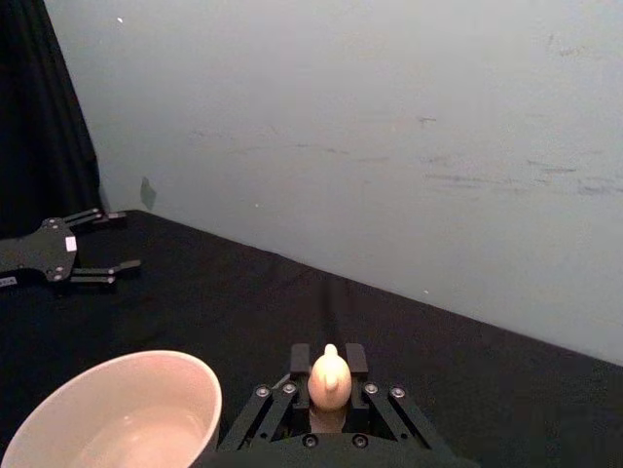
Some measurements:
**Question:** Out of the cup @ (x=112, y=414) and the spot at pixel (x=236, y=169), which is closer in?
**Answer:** The cup @ (x=112, y=414), I think.

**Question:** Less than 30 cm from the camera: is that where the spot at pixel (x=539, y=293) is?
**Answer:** No

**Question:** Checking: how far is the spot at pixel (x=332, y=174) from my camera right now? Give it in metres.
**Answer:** Roughly 0.501 m from the viewpoint.

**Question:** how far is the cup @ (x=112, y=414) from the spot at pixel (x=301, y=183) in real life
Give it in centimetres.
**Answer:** The distance is about 35.2 cm.

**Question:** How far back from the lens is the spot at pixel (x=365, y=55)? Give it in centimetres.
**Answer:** I'd say 41.7 cm.

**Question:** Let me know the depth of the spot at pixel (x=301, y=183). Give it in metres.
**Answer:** Somewhere near 0.541 m.

